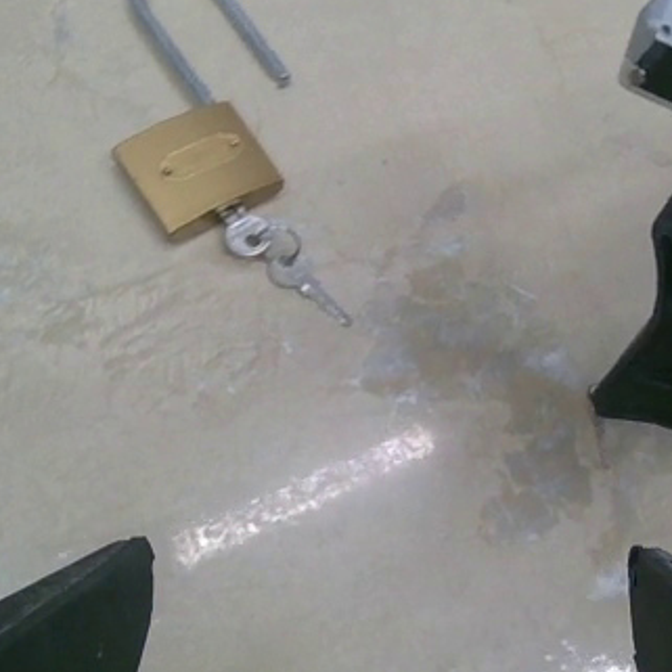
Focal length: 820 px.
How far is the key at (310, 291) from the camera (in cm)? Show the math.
Actual size ≈ 4.3 cm
Opposite edges: (274, 255), (344, 325)
Size in the image = sqrt((344 - 274)^2 + (325 - 255)^2) = 99 px
Distance = focal length * actual size / size in the image = 820 * 4.3 / 99 = 35.6 cm
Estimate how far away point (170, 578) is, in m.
0.311
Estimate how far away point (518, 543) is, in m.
0.353
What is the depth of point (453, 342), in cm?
37.1
